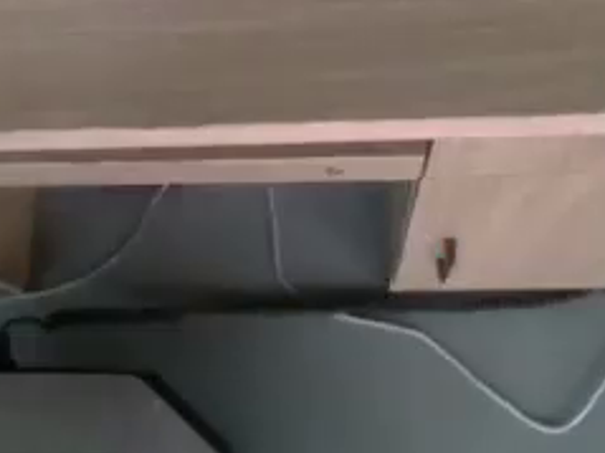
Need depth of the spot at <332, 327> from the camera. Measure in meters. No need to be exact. Depth: 1.12 meters.
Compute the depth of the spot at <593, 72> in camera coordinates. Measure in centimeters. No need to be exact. Its depth is about 42 centimeters.
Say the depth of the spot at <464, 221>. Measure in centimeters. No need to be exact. Roughly 70 centimeters.
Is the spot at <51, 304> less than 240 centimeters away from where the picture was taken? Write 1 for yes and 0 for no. 1
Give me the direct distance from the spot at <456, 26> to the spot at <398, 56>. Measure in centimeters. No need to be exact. Just about 3 centimeters.
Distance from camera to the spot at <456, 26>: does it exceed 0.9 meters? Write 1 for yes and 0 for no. 0
